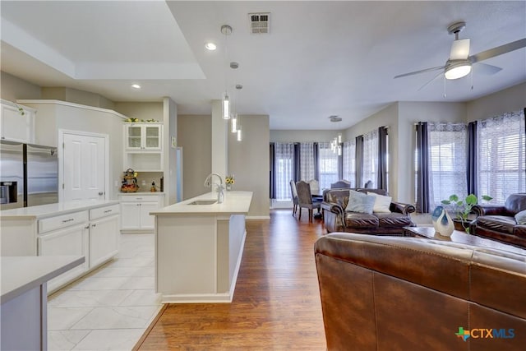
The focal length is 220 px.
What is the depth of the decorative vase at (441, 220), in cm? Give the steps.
Opposite edges: (438, 205), (447, 238)
Physical size ~ 41.2 cm
Size in the image = sqrt((447 - 438)**2 + (238 - 205)**2) = 34 px
Depth = focal length * physical size / size in the image = 220 * 41.2 / 34 = 266.6 cm
